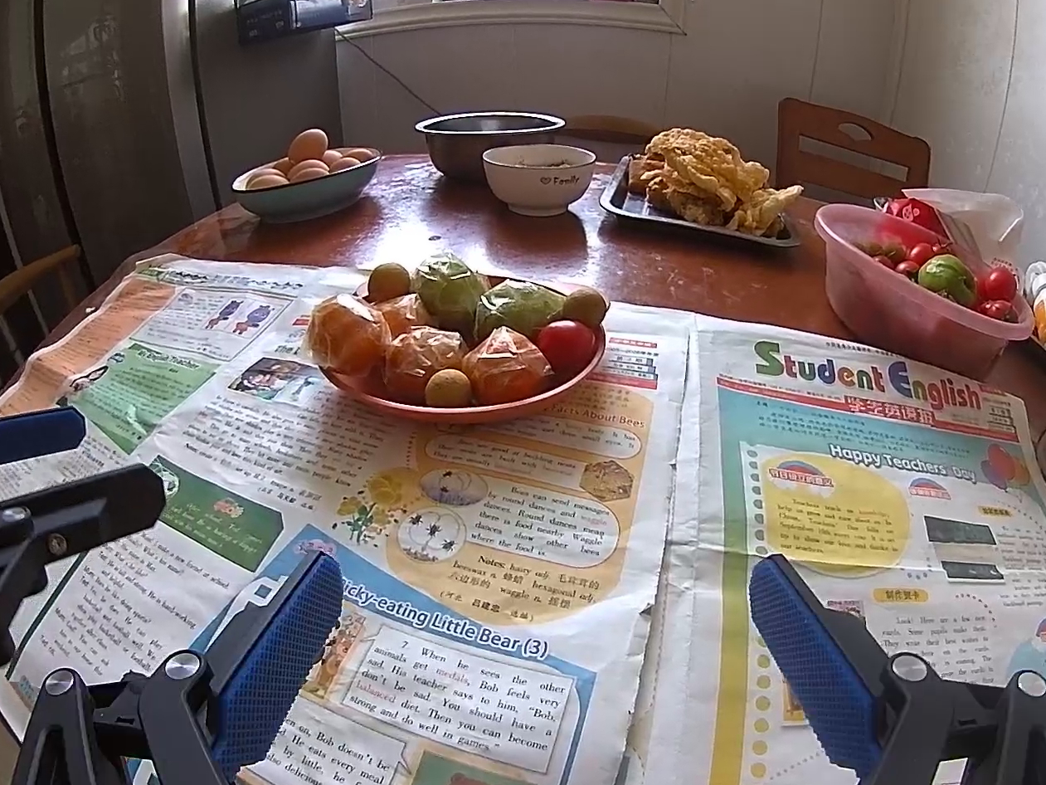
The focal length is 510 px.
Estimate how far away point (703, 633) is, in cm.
17.1
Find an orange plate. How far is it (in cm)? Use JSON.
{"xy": [468, 412], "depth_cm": 22.0}
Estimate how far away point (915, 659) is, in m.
0.062
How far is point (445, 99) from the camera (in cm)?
114.2
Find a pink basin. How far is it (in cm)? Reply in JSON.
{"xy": [900, 312], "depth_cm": 28.0}
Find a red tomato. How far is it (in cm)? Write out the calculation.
Pixel: (565, 343)
Opposite edges: (557, 322), (583, 367)
Size in the image = sqrt((583 - 557)**2 + (367 - 322)**2) = 52 px
Physical size ~ 2.7 cm
Depth = focal length * physical size / size in the image = 510 * 2.7 / 52 = 26.5 cm
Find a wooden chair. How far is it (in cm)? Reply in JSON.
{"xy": [848, 149], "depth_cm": 91.4}
